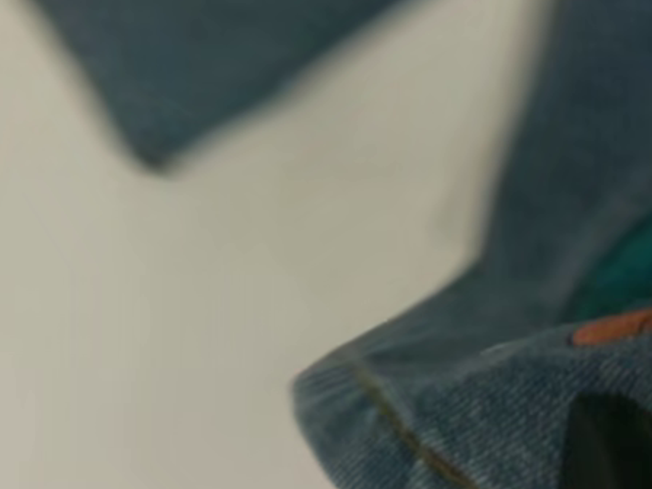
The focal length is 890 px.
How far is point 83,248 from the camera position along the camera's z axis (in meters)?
0.39

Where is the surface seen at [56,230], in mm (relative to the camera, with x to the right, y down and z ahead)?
(-121, -6, 400)

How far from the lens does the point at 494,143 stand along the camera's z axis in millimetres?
311

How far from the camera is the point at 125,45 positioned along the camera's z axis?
0.36 metres

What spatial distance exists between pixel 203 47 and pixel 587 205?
0.518 ft

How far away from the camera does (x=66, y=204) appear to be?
395mm

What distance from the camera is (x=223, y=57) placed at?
34.8cm

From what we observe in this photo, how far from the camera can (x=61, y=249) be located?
0.40m

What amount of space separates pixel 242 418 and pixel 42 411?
11.0cm

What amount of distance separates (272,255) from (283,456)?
85 millimetres

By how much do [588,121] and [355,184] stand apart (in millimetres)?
86

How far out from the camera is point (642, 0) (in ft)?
0.92

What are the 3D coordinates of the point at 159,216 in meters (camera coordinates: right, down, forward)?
(-0.070, -0.012, 0.375)

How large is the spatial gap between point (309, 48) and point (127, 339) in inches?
6.04

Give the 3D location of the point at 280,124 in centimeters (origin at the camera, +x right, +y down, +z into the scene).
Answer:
(-1.8, -4.6, 34.4)

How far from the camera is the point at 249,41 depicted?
0.34 metres

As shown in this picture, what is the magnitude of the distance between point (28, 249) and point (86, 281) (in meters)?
0.04

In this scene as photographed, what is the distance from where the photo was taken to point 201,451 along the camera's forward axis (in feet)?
1.26
